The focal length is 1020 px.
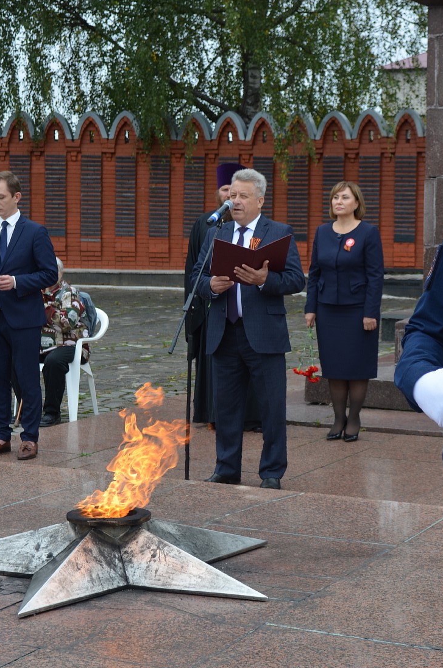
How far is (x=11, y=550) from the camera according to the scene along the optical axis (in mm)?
4387

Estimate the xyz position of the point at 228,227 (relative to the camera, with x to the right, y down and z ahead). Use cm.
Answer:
(4, -67, 643)

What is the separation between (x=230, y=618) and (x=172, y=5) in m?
20.6

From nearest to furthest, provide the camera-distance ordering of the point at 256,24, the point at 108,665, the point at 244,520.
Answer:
the point at 108,665, the point at 244,520, the point at 256,24

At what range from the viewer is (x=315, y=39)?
22894 millimetres

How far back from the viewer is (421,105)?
100 ft

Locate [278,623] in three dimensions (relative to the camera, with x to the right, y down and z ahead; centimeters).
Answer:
(21, 106, 372)

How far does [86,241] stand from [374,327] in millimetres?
17857

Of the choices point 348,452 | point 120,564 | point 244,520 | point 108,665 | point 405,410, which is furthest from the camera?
point 405,410

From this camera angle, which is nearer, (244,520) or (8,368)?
(244,520)

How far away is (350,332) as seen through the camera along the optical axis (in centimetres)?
771

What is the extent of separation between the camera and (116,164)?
80.3 ft

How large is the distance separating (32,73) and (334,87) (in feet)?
23.3

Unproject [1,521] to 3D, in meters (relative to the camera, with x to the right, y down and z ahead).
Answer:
(-1.11, 0.95, 5.16)

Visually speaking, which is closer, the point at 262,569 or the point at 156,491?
the point at 262,569

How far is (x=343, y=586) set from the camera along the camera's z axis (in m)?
4.13

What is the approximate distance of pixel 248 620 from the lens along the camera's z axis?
12.3 feet

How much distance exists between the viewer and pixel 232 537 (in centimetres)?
464

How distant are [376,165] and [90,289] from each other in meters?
7.15

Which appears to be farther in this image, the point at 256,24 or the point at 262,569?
the point at 256,24

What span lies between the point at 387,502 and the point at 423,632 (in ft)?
6.27

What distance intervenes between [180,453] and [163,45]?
16923mm

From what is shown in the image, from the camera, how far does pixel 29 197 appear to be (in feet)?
83.3
